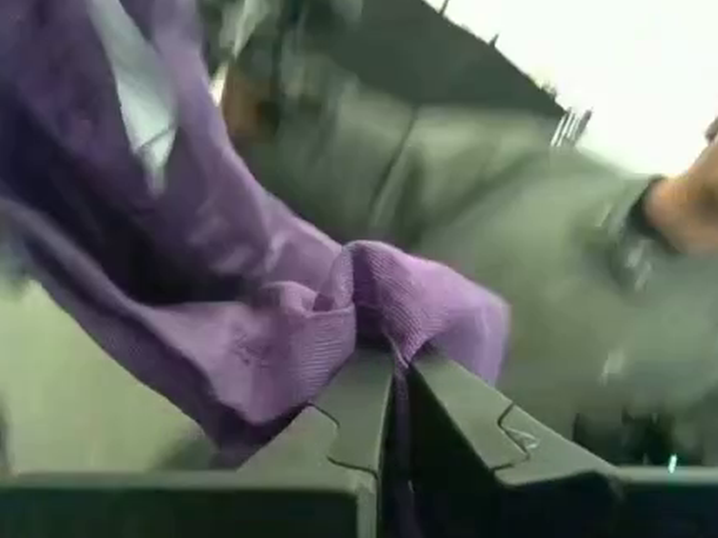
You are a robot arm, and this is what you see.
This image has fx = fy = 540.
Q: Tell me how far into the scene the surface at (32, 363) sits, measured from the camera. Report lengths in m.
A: 0.588
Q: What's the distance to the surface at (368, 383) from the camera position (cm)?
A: 8.2
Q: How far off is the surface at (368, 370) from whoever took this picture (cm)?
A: 8.8
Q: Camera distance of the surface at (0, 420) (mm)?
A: 513
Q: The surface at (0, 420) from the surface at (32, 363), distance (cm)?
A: 8.7
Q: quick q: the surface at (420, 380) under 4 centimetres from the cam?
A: no
